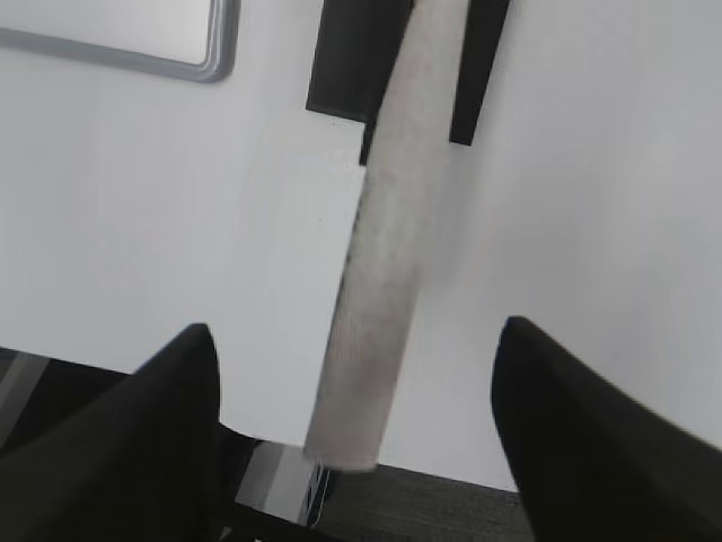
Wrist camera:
**Question:** Verify: the handle at (389, 226) has smaller depth from the camera than point (164, 168).
**Answer:** Yep.

**Question:** Could you estimate how far point (342, 188) is from the camera? A rough figure will do. Say it as you would aloud.
**Answer:** Twenty-seven centimetres.

**Question:** Of point (487, 507) and point (425, 318), is the latter farther from the camera?
**Answer:** Nope.

**Question:** How far would I have to move to get from point (164, 168) to the handle at (389, 226) in a straight line? A rough figure will do. Say it as you would aloud.
**Answer:** Eighteen centimetres.

